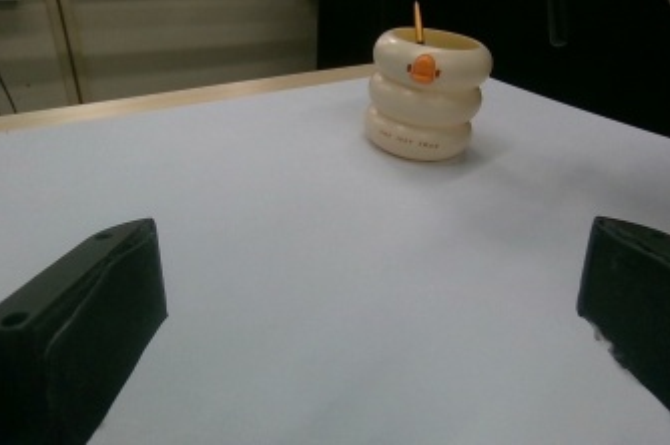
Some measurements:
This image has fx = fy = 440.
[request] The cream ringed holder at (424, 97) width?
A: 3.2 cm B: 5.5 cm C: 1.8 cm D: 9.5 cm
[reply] D
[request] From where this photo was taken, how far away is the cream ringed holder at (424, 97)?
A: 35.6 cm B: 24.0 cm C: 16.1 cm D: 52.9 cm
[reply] A
